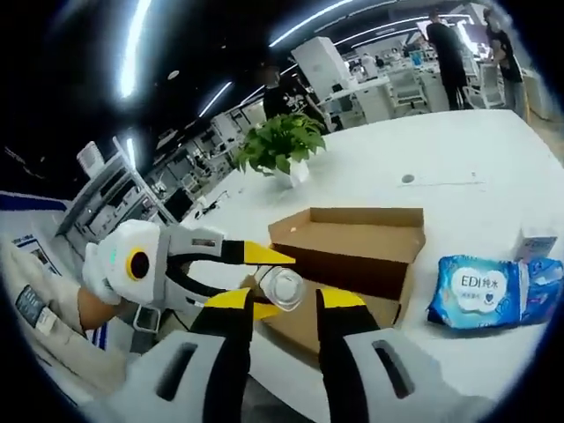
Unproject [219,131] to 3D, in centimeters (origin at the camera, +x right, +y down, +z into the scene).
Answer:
(-224.5, -274.6, 596.3)

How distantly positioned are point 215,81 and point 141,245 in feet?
17.551

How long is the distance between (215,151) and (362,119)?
487.9 centimetres

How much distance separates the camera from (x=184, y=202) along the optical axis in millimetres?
2512

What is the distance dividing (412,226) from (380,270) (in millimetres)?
147

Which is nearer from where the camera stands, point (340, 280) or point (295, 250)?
point (340, 280)

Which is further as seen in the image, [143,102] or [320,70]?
[320,70]

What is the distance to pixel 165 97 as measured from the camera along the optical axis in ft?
10.266

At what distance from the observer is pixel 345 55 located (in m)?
4.201

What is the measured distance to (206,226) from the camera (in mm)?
1022

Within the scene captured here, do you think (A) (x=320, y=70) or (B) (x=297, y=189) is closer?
(B) (x=297, y=189)

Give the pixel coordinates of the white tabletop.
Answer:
(441, 168)

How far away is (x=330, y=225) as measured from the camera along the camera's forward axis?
449 mm

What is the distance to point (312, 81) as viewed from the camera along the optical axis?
4430mm

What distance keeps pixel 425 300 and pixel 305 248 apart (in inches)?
9.57

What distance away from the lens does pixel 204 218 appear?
1.162m

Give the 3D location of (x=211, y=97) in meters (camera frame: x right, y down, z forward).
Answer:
(-2.145, -3.370, 4.599)

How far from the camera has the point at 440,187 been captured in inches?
13.45
